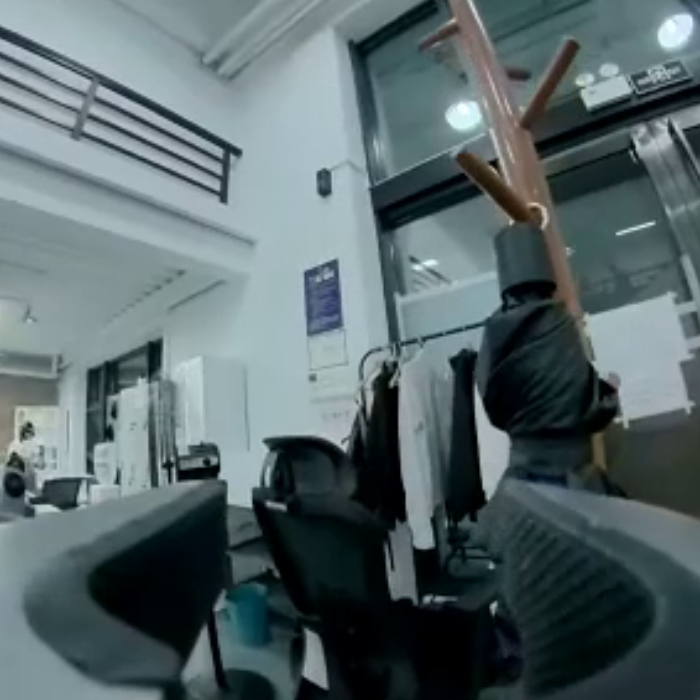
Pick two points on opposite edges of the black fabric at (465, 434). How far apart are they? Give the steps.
Physical size ≈ 63.7 cm
Endpoints: (465, 352), (465, 518)
Size in pixels = 518 - 352 = 166 px
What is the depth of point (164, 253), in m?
2.309
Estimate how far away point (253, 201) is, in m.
2.889
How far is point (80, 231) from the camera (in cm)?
188.9
